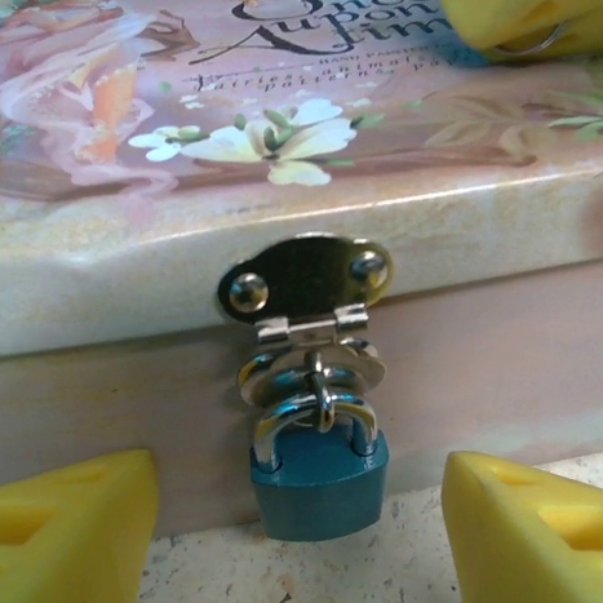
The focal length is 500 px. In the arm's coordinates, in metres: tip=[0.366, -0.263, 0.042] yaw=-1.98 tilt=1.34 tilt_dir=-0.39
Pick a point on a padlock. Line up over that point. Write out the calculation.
Padlock: at (320, 471)
Spot straight below the gripper: (298, 477)
Gap right in the picture ≈ 0.004 m
Gap up in the picture ≈ -0.002 m
Picture right, in the arm's axes = (cos(yaw), sin(yaw)) = (cos(-1.98), sin(-1.98)) = (-0.398, -0.917)
Picture up, in the arm's axes = (-sin(yaw), cos(yaw)) = (0.917, -0.398)
Move = gap right × picture right + gap up × picture up = 0.004 × (-0.398, -0.917) + (-0.002) × (0.917, -0.398) = (-0.003, -0.003) m
Goal = tip + move = (0.366, -0.263) + (-0.003, -0.003) = (0.363, -0.266) m
Distance to move = √((-0.003)² + (-0.003)²) = 0.004 m
Lined up already (within 0.02 m)? 0.004 < 0.02, so yes
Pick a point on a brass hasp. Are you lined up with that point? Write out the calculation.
Brass hasp: at (307, 283)
Spot straight below the gripper: (298, 477)
Gap right in the picture ≈ 0.003 m
Gap up in the picture ≈ 0.005 m
Picture right, in the arm's axes = (cos(yaw), sin(yaw)) = (cos(-1.98), sin(-1.98)) = (-0.398, -0.917)
Picture up, in the arm's axes = (-sin(yaw), cos(yaw)) = (0.917, -0.398)
Move = gap right × picture right + gap up × picture up = 0.003 × (-0.398, -0.917) + 0.005 × (0.917, -0.398) = (0.003, -0.005) m
Goal = tip + move = (0.366, -0.263) + (0.003, -0.005) = (0.369, -0.268) m
Distance to move = √(0.003² + (-0.005)²) = 0.006 m
Lined up (within 0.02 m)? 0.006 < 0.02, so yes
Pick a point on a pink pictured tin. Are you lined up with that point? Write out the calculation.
Pink pictured tin: at (137, 138)
Spot straight below the gripper: (298, 477)
Gap right in the picture ≈ -0.023 m
Gap up in the picture ≈ 0.029 m
Picture right, in the arm's axes = (cos(yaw), sin(yaw)) = (cos(-1.98), sin(-1.98)) = (-0.398, -0.917)
Picture up, in the arm's axes = (-sin(yaw), cos(yaw)) = (0.917, -0.398)
Move = gap right × picture right + gap up × picture up = -0.023 × (-0.398, -0.917) + 0.029 × (0.917, -0.398) = (0.036, 0.010) m
Goal = tip + move = (0.366, -0.263) + (0.036, 0.010) = (0.402, -0.253) m
Distance to move = √(0.036² + 0.010²) = 0.037 m
Lined up (within 0.02 m)? 0.037 ≥ 0.02, so no
